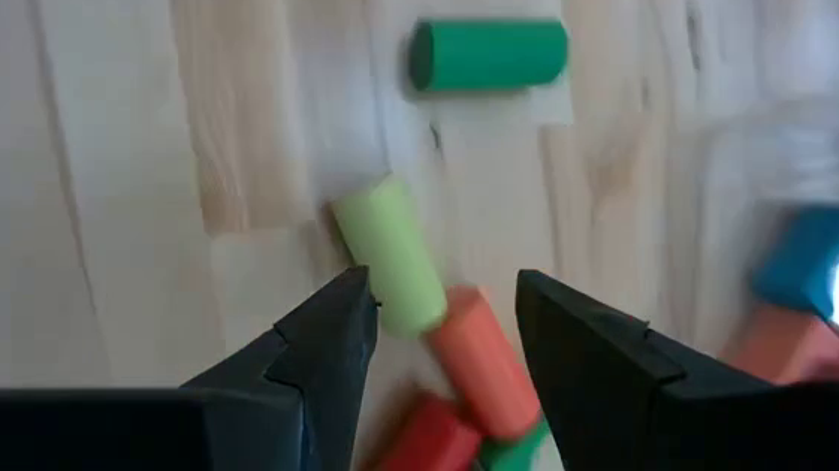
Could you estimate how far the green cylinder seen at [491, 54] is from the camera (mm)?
193mm

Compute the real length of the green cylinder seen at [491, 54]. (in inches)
2.6in

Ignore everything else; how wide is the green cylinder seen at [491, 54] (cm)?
2.8cm

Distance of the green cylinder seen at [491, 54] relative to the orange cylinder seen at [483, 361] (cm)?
12.4cm

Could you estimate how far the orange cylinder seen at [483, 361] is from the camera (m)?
0.198m

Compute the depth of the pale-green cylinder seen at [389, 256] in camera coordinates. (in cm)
18.4cm

